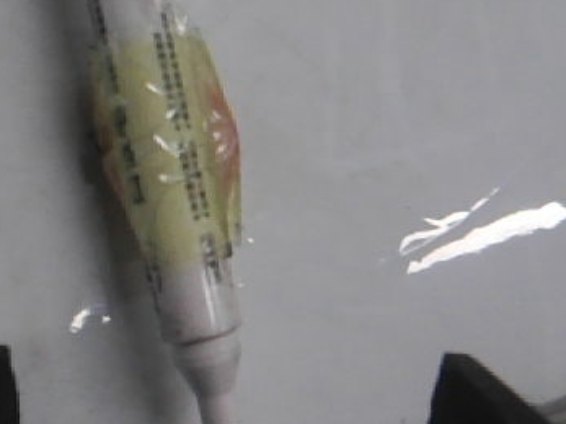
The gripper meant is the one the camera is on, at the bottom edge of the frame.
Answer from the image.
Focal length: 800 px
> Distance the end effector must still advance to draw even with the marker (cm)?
4.8 cm
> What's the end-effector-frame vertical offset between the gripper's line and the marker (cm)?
Up by 2.8 cm
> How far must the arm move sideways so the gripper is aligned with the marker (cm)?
Left by 1.1 cm
